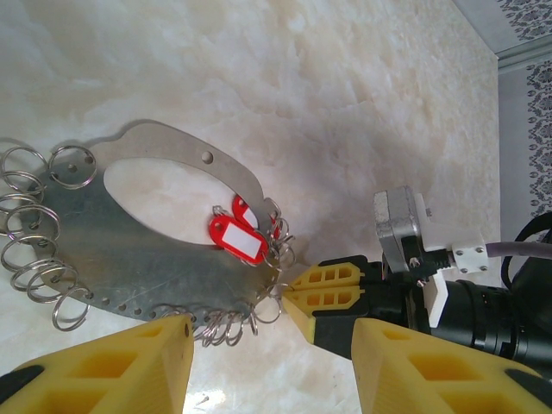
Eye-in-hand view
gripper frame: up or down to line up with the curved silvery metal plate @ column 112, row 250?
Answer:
It's down.
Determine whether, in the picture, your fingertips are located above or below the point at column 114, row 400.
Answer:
In the picture, the fingertips are above the point at column 114, row 400.
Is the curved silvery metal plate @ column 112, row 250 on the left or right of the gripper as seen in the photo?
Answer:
Pretty sure it's left.
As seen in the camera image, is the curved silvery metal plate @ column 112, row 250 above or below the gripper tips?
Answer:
The curved silvery metal plate @ column 112, row 250 appears above the gripper tips in the camera image.
